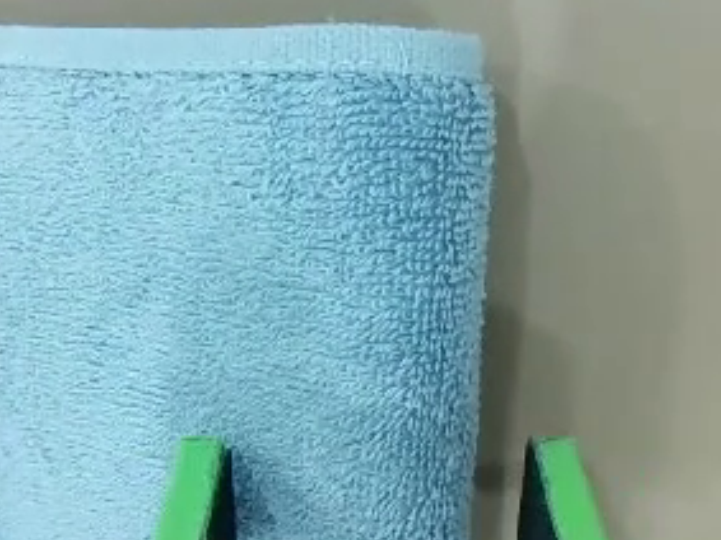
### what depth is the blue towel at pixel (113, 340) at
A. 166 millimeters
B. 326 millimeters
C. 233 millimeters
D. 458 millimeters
A

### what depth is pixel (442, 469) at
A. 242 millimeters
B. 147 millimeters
B

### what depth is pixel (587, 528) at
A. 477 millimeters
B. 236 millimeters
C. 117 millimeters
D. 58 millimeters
C

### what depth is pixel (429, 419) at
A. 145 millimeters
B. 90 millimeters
A

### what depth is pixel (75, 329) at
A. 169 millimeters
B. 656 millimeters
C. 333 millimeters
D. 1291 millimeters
A

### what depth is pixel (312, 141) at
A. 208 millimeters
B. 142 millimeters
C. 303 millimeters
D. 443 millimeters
B

